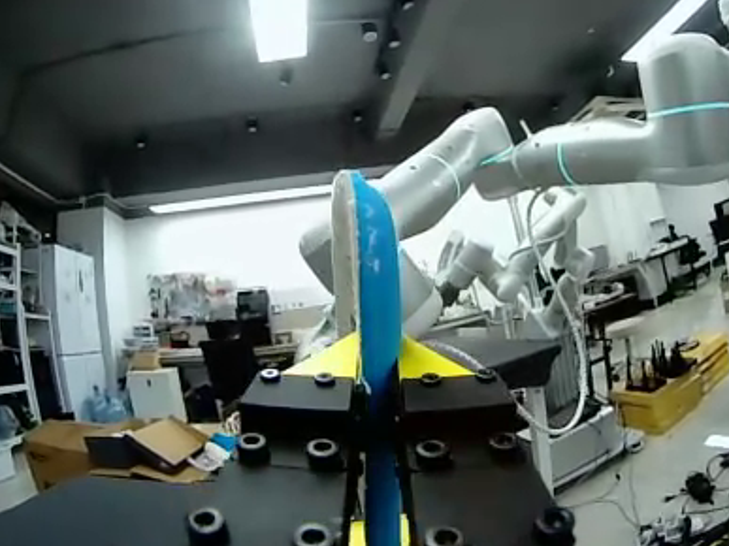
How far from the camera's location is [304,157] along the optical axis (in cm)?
454.6

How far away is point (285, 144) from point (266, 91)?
0.87m

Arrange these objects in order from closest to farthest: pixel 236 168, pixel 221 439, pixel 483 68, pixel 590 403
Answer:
1. pixel 221 439
2. pixel 590 403
3. pixel 483 68
4. pixel 236 168

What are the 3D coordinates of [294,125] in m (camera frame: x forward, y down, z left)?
(4.612, -1.799, 0.877)

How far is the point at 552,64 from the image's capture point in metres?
3.89

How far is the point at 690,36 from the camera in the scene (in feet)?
0.93

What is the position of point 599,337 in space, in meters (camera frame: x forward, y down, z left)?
(2.081, 0.454, -1.390)

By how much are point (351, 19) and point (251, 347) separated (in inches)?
116.95

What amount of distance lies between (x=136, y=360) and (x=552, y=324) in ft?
12.92

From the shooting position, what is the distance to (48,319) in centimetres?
298.6

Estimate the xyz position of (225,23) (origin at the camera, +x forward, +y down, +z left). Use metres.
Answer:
(2.650, -1.984, 1.188)

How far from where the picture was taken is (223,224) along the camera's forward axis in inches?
193.19

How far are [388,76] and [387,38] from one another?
1.439ft

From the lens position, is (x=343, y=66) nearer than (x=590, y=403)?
No

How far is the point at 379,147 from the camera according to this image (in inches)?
182.11

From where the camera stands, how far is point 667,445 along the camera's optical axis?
137.9 cm

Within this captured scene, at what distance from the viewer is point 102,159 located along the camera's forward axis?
4326 millimetres

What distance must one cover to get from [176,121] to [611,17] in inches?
198.82

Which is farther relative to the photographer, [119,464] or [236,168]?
[236,168]

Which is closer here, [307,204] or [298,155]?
[298,155]

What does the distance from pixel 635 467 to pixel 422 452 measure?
196.3 cm

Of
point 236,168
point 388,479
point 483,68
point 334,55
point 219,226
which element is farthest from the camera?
point 219,226

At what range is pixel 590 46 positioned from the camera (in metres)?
3.51
